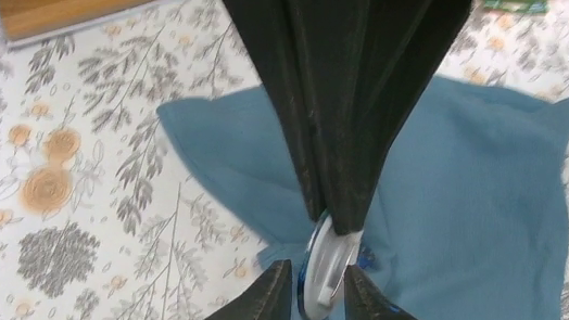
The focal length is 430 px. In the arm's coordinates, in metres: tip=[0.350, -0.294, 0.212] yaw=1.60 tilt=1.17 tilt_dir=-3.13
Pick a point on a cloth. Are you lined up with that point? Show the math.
Cloth: pixel (465, 235)
Spot straight below the gripper: (316, 272)
Error right in the image ≈ 0.128 m
Error up in the image ≈ 0.064 m
Image right, in the arm's axes = (cos(yaw), sin(yaw)) = (cos(1.60), sin(1.60)) = (-0.029, 1.000)
Image up, in the arm's axes = (-sin(yaw), cos(yaw)) = (-1.000, -0.029)
Move = error right * image right + error up * image up = 0.128 * (-0.029, 1.000) + 0.064 * (-1.000, -0.029) = (-0.068, 0.126) m
Goal = tip + move = (0.350, -0.294) + (-0.068, 0.126) = (0.282, -0.168) m
Length of the move = sqrt((-0.068)^2 + 0.126^2) = 0.143 m
Lined up (within 0.02 m)? 0.143 >= 0.02, so no
